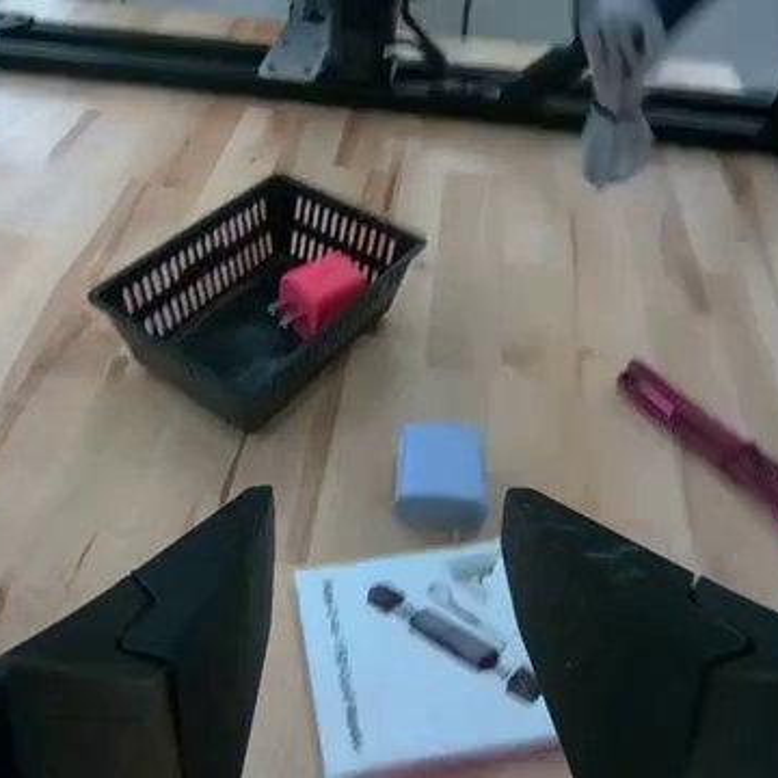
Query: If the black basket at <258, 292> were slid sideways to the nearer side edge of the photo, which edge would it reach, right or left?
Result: left
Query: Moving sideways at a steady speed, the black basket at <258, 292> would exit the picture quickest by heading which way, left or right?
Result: left
